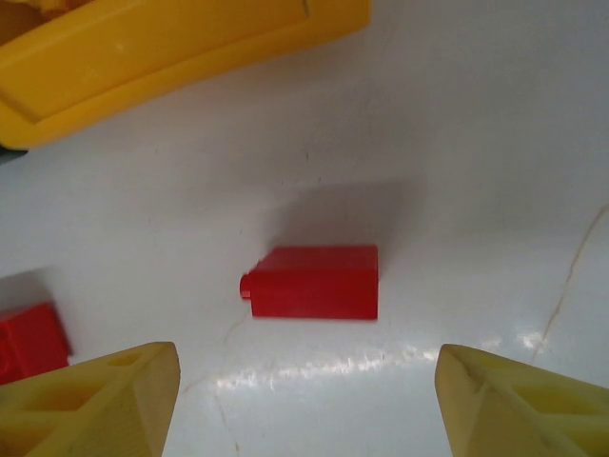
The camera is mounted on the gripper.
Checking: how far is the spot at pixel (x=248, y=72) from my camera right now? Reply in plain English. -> Measured from the camera, the spot at pixel (x=248, y=72) is 0.132 m away.
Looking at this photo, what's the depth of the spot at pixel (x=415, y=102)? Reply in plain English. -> Along the camera's viewing axis, the spot at pixel (x=415, y=102) is 0.123 m out.
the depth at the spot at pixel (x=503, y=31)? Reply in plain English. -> By my estimate, the spot at pixel (x=503, y=31) is 0.114 m from the camera.
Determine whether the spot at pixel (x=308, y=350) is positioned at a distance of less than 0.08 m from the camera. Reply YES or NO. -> NO.
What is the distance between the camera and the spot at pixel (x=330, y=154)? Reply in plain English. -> In this image, the depth of the spot at pixel (x=330, y=154) is roughly 0.132 m.
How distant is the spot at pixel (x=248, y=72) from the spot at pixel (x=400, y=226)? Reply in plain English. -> The distance separating the spot at pixel (x=400, y=226) and the spot at pixel (x=248, y=72) is roughly 0.076 m.
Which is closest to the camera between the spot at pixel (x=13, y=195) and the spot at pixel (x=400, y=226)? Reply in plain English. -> From the camera's viewpoint, the closer of the spot at pixel (x=13, y=195) and the spot at pixel (x=400, y=226) is the spot at pixel (x=400, y=226).
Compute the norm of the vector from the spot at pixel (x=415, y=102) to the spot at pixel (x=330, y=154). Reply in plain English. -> The actual distance between the spot at pixel (x=415, y=102) and the spot at pixel (x=330, y=154) is close to 0.033 m.
